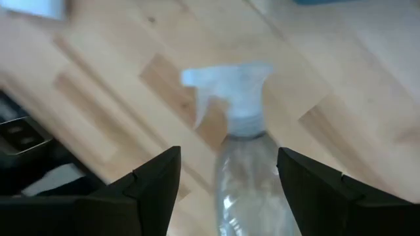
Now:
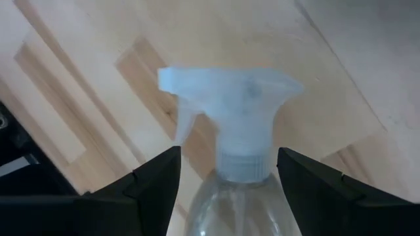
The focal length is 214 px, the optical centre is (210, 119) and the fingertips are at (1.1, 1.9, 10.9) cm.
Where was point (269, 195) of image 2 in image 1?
[267, 144]
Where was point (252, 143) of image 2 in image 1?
[251, 108]
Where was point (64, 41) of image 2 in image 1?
[96, 65]
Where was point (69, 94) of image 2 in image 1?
[102, 106]
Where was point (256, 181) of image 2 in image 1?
[256, 132]
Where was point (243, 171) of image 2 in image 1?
[248, 126]
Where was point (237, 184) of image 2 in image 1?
[245, 137]
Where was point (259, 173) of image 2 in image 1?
[257, 126]
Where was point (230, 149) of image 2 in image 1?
[238, 114]
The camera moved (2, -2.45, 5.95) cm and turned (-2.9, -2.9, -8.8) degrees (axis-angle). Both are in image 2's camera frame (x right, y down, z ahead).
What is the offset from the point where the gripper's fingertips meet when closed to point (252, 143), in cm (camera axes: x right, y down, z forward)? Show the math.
In image 1: (251, 108)
Lens distortion: small
Without the rotation = (251, 108) rotated by (2.9, 2.9, 8.8) degrees = (265, 104)
Disparity in y = 104 − 143 = -39 px
Pixels from centre = 104 − 119 = -15 px
Depth = (focal length × move down − pixels from centre × move ahead) ÷ disparity = (214 × (-2.45) − (-15) × 5.95) ÷ (-39) = (-524.3 − (-89.25)) ÷ (-39) = -435.05 ÷ (-39) = 11.2 cm
Right of the camera = (x − centre x) × depth ÷ focal length = (252 − 210) × 11.2 ÷ 214 = 2.2 cm
Down from the camera = (y − centre y) × depth ÷ focal length = (143 − 119) × 11.2 ÷ 214 = 1.3 cm
From the fingertips = (right, down, depth) − fingertips = (2.2, 1.3, 11.2) − (1.1, 1.9, 10.9) = (1.1, -0.6, 0.3) cm
Between the fingers? yes
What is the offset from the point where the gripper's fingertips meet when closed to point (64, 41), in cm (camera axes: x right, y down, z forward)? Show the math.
In image 1: (96, 65)
Lens distortion: small
Without the rotation = (96, 65) rotated by (2.9, 2.9, 8.8) degrees = (118, 39)
Disparity in x = 118 − 64 = 54 px
Pixels from centre = 118 − 210 = -92 px
Depth = (focal length × move right − pixels from centre × move ahead) ÷ disparity = (214 × 2 − (-92) × 5.95) ÷ 54 = (428 − (-547.4)) ÷ 54 = 975.4 ÷ 54 = 18.1 cm
Right of the camera ≈ -12.5 cm
Down from the camera ≈ -6.6 cm
From the fingertips = (right, down, depth) − fingertips = (-12.5, -6.6, 18.1) − (1.1, 1.9, 10.9) = (-13.6, -8.5, 7.2) cm
Between the fingers? no
